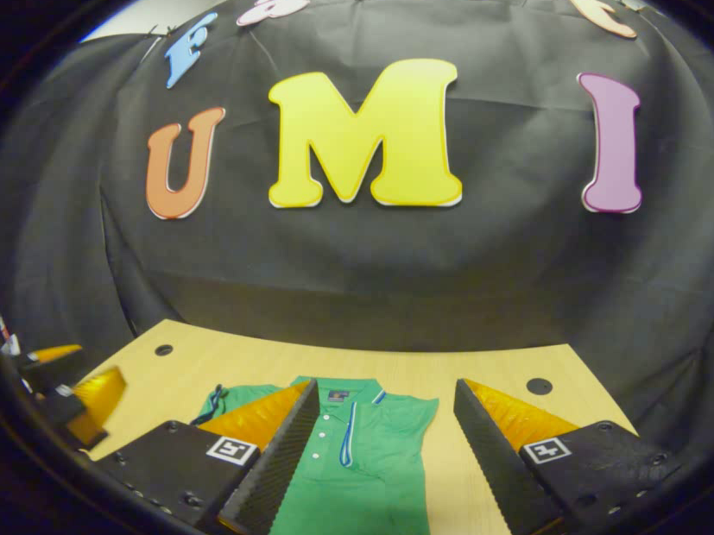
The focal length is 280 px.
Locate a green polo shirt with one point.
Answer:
(358,473)

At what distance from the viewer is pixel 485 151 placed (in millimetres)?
371

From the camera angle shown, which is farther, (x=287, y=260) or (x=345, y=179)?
(x=287, y=260)

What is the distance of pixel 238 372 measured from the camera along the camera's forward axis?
0.505 meters

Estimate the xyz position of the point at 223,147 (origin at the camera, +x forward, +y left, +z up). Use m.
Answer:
(0.496, 0.301, 0.291)

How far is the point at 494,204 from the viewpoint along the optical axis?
1.290 ft

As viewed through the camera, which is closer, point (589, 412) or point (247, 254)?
point (589, 412)

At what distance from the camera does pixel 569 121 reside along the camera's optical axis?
0.297 meters

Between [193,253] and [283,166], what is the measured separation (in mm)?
326

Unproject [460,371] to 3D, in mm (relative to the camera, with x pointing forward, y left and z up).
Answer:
(486, -202, -239)

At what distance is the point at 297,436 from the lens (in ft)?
0.334

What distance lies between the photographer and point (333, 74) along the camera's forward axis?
401mm

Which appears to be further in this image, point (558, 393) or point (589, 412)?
point (558, 393)

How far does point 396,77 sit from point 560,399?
729 millimetres

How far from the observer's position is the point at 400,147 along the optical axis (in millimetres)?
408

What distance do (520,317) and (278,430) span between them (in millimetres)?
529

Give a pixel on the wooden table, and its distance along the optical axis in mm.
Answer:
(488, 359), 511 mm

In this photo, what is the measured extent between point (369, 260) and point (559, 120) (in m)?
0.451

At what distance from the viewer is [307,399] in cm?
12.6
